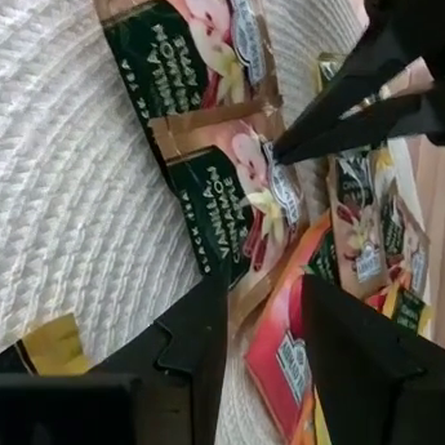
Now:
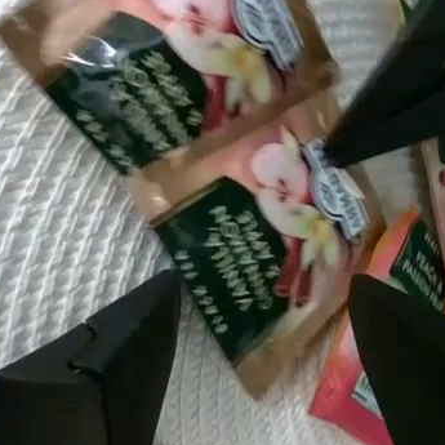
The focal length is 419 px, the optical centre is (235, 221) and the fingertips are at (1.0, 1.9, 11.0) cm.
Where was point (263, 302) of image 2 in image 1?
[235, 255]
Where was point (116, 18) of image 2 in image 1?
[159, 1]
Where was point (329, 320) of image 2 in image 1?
[271, 290]
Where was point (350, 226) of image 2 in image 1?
[290, 214]
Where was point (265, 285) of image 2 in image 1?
[237, 241]
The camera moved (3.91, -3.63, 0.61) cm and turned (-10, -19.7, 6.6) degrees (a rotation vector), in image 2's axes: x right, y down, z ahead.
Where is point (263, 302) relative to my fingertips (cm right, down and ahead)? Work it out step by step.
Match in image 1: (235, 255)
Lens distortion: small
Without the rotation = (235, 255) rotated by (10, 19.7, -6.6) degrees = (385, 172)
Shift in y = 172 - 302 = -130 px
Pixels from centre = 172 - 221 = -49 px
Depth = (focal length * move down - pixels from centre * move ahead) / shift = (419 * (-3.63) - (-49) * 0.61) / (-130) = (-1520.97 - (-29.89)) / (-130) = -1491.08 / (-130) = 11.5 cm
Right of the camera = (x - centre x) * depth / focal length = (263 - 235) * 11.5 / 419 = 0.8 cm
Down from the camera = (y - centre y) * depth / focal length = (302 - 221) * 11.5 / 419 = 2.2 cm
Offset = (right, down, depth) - fingertips = (0.8, 2.2, 11.5) - (1.0, 1.9, 11.0) = (-0.2, 0.3, 0.5) cm
If I closed now, would that point be between the fingertips? yes
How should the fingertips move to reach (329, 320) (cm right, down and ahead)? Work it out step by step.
Match in image 1: (271, 290)
Lens distortion: small
Without the rotation = (271, 290) rotated by (10, 19.7, -6.6) degrees = (430, 205)
Shift in y = 205 - 320 = -115 px
Pixels from centre = 205 - 221 = -16 px
Depth = (focal length * move down - pixels from centre * move ahead) / shift = (419 * (-3.63) - (-16) * 0.61) / (-115) = (-1520.97 - (-9.76)) / (-115) = -1511.21 / (-115) = 13.1 cm
Right of the camera = (x - centre x) * depth / focal length = (329 - 235) * 13.1 / 419 = 2.9 cm
Down from the camera = (y - centre y) * depth / focal length = (320 - 221) * 13.1 / 419 = 3.1 cm
Offset = (right, down, depth) - fingertips = (2.9, 3.1, 13.1) - (1.0, 1.9, 11.0) = (1.9, 1.2, 2.1) cm
If I closed now, would that point be between the fingertips? no
